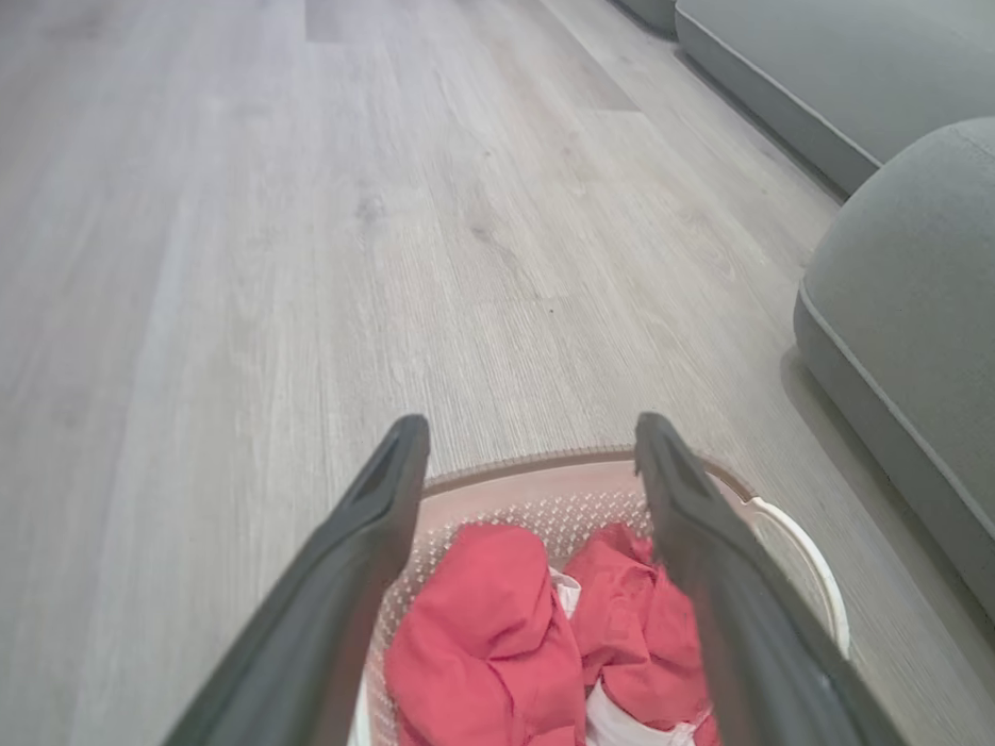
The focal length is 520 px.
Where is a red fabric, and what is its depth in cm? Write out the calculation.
Pixel: (632, 620)
Opposite edges: (615, 524), (652, 727)
Size in the image = sqrt((652 - 615)^2 + (727 - 524)^2) = 206 px
Actual size: about 14.9 cm
Depth = focal length * actual size / size in the image = 520 * 14.9 / 206 = 37.6 cm
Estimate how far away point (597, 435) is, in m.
0.601
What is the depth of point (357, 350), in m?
0.627
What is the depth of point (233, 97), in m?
0.985
